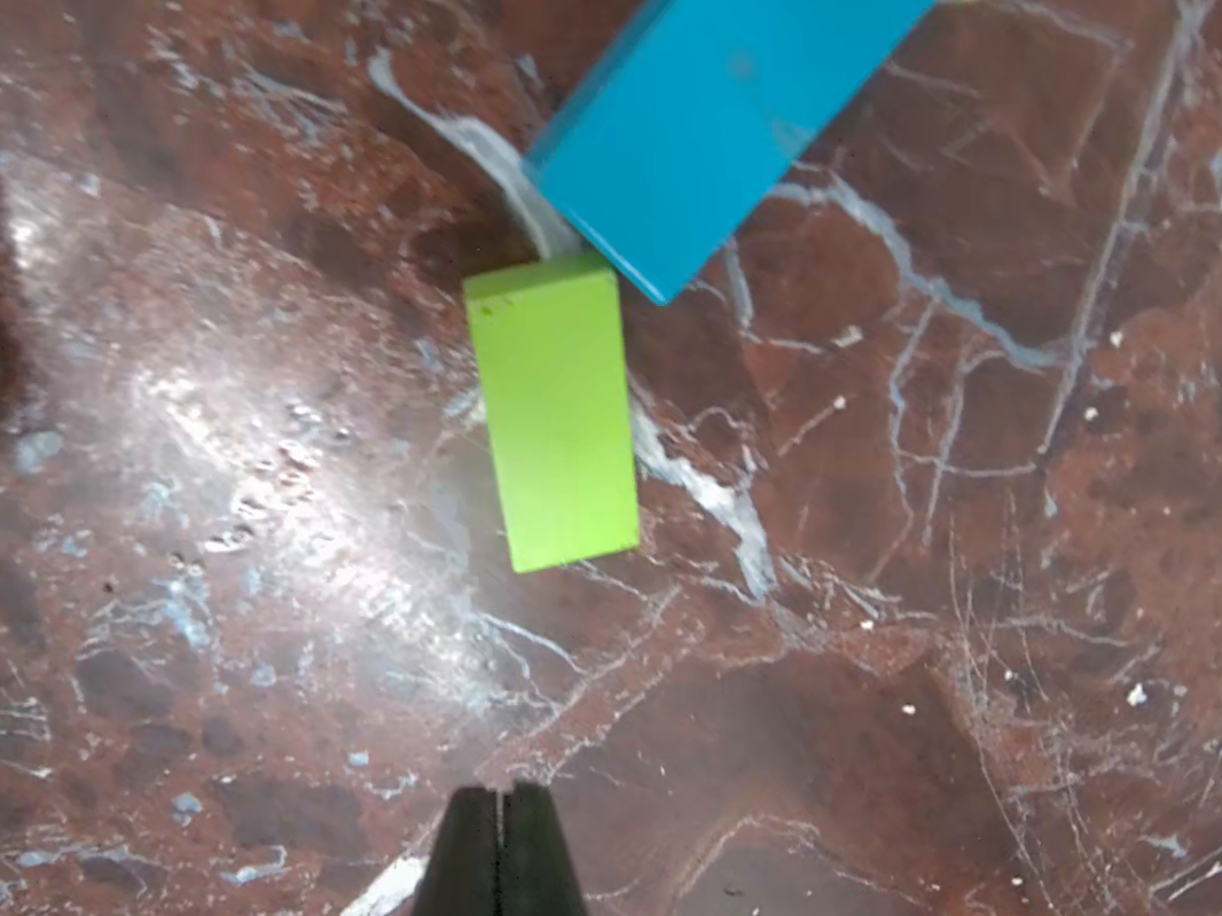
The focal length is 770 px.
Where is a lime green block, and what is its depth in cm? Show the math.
Position in the image: (547, 308)
Edge pixels: (536, 264), (587, 556)
Size in pixels = sqrt((587 - 536)**2 + (556 - 264)**2) = 296 px
Physical size ~ 5.1 cm
Distance from the camera = focal length * physical size / size in pixels = 770 * 5.1 / 296 = 13.3 cm
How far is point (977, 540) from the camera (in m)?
0.170
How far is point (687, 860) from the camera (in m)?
0.198
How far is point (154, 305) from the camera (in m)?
0.126
